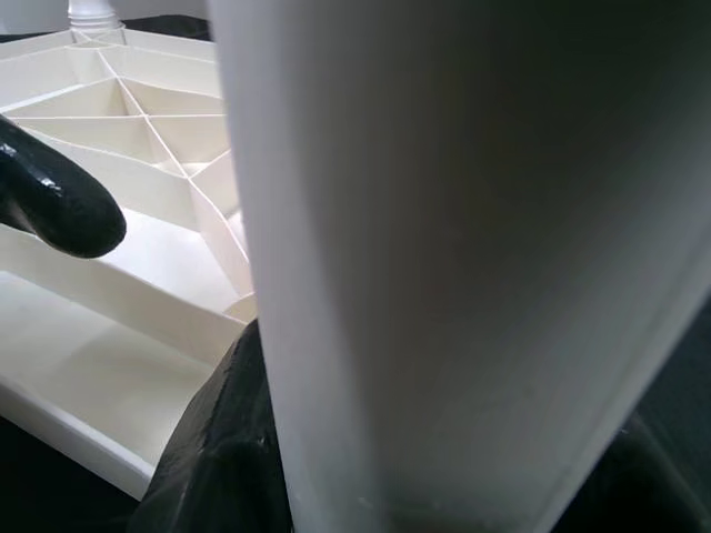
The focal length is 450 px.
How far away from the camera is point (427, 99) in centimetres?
4.8

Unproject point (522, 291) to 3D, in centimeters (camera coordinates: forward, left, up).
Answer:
(5.6, -2.1, -0.4)

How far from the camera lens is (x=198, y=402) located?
65 millimetres

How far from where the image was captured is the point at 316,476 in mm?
62

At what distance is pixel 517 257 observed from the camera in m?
0.053

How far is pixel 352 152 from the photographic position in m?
0.053

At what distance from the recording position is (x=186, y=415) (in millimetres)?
65

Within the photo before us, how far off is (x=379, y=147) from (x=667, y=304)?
0.046 meters

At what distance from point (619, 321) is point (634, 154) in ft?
0.077

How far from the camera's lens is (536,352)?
0.197 feet

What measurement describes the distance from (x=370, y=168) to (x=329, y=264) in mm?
15

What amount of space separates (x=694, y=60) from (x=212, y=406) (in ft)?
0.226

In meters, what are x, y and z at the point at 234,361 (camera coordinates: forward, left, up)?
(0.068, 0.018, -0.015)

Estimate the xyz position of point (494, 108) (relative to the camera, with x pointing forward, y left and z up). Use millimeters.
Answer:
(47, -15, 16)

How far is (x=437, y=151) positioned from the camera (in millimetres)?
49

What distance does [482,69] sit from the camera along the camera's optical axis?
0.045 meters

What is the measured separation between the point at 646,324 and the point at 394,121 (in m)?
0.046
